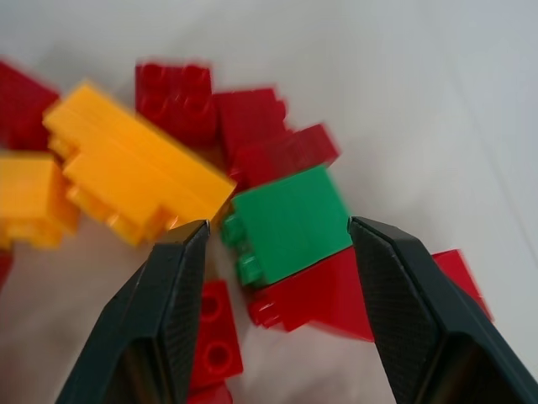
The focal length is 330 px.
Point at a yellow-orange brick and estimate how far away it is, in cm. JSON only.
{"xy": [137, 181], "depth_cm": 10.6}
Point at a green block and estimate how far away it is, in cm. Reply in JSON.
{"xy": [288, 222], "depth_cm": 11.5}
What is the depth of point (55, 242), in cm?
11.5
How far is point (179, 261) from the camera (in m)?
0.071
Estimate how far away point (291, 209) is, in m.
0.117
